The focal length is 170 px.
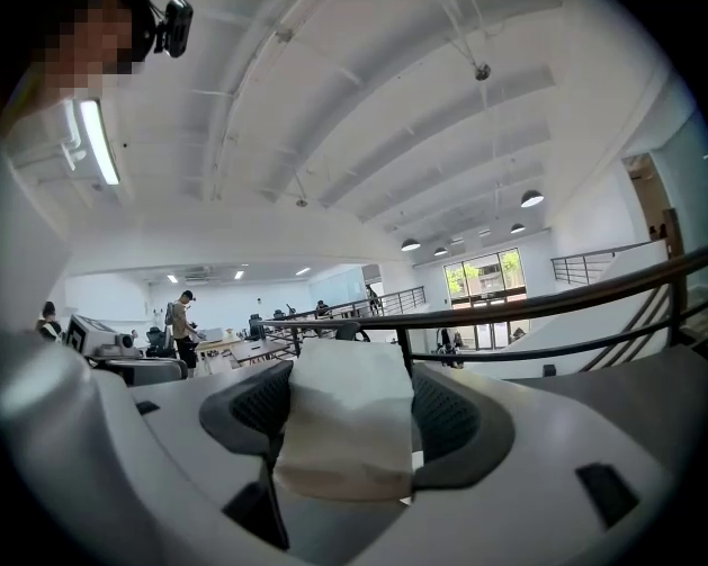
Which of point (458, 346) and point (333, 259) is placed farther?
point (458, 346)

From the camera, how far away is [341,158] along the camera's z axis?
9.718 ft

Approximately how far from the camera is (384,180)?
3.853 metres

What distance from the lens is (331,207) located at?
4.687m

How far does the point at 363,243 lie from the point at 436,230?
10.815 feet

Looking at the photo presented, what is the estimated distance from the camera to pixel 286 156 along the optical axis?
249.2 cm

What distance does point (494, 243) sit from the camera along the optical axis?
17.039 feet

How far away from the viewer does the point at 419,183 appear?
4044 mm

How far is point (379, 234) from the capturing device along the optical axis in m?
6.146

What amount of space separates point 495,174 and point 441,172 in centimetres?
157.0

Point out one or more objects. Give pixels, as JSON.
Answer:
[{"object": "folded white tissue", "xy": [346, 429]}]

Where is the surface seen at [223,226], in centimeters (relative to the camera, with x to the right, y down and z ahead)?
(-256.7, -110.7, 278.4)

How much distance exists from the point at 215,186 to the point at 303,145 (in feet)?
5.537

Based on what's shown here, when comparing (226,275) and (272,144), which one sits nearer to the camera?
(272,144)

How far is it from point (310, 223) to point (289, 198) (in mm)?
824

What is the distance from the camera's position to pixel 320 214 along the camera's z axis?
446.1 centimetres

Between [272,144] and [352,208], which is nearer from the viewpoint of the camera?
[272,144]

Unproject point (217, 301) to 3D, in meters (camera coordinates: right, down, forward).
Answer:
(-5.147, 0.684, 5.431)
